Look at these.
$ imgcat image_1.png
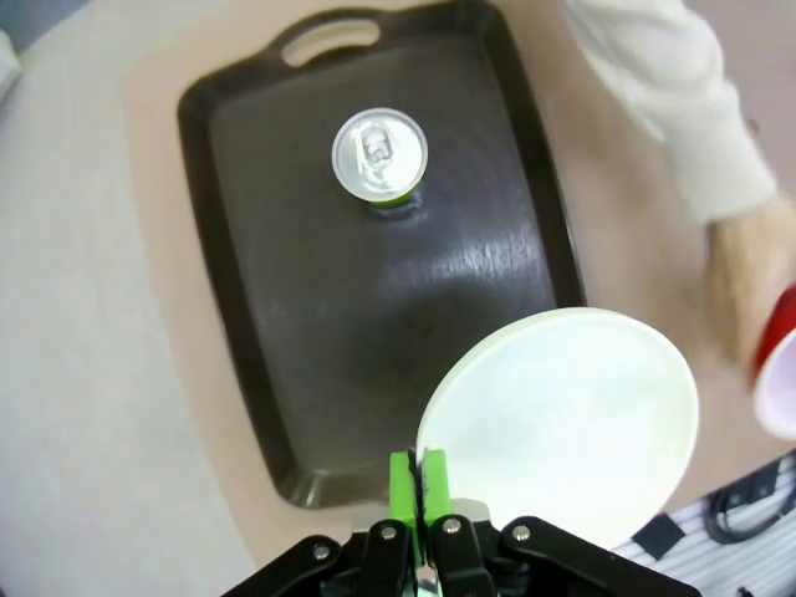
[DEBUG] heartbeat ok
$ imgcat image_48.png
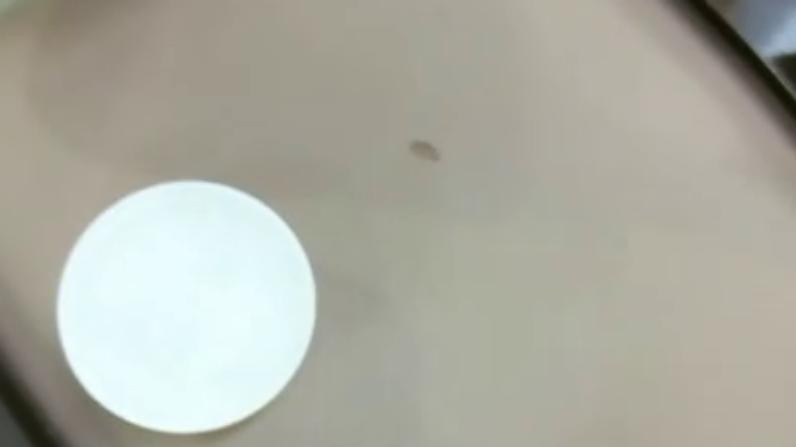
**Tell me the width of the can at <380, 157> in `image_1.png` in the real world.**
5.1 centimeters.

